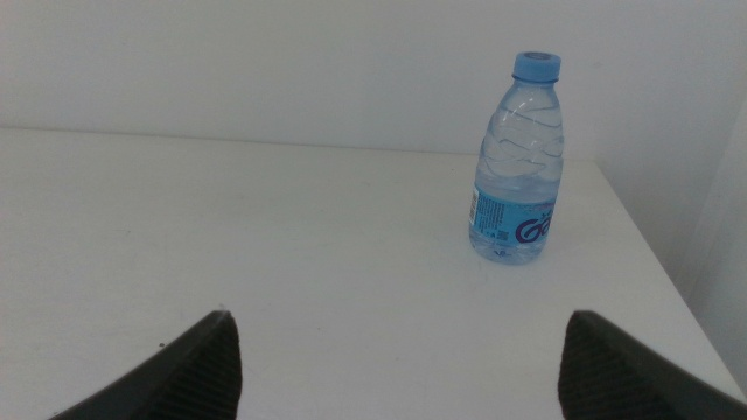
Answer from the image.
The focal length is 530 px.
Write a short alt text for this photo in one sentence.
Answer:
A clear plastic water bottle with a blue cap stands on a white table, with two dark gripper fingers in the foreground.
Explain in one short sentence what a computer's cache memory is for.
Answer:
Cache memory keeps frequently used data close to the processor so it can be reached faster.
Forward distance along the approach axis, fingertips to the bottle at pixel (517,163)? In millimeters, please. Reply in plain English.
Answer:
Around 275 mm forward.
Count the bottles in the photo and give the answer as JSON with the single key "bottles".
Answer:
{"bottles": 1}
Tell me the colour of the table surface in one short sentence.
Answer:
The table surface is white.
